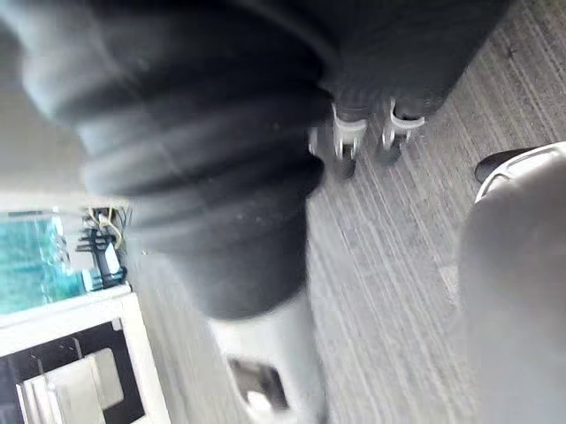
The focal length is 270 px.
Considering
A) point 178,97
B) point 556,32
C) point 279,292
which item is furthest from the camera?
point 556,32

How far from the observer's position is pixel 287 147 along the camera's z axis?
65 millimetres

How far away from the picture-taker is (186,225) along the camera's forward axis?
0.065 m

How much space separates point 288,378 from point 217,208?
0.069 m

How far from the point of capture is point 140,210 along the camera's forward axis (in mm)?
66

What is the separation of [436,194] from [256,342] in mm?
556

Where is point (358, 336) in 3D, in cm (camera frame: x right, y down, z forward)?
(20.9, 29.0, 68.2)

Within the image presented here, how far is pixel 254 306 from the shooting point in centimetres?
8.6

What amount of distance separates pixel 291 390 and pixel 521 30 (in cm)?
62.4

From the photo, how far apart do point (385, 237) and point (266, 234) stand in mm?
599

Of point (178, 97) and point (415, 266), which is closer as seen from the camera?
point (178, 97)

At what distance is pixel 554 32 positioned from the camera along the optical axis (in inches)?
15.38

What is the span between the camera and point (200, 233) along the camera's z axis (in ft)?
0.227

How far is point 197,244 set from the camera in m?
0.073

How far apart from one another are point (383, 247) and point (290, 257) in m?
0.589

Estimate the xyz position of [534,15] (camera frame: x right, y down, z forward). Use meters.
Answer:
(0.405, -0.327, 0.401)

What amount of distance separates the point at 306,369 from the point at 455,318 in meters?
0.577

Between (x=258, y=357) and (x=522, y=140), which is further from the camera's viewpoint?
(x=522, y=140)

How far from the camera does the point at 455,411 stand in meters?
0.552

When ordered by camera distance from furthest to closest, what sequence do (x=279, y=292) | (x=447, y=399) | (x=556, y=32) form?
(x=447, y=399), (x=556, y=32), (x=279, y=292)

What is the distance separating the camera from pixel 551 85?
403 mm

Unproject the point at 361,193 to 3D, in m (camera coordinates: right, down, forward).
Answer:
(0.201, -0.071, 0.633)
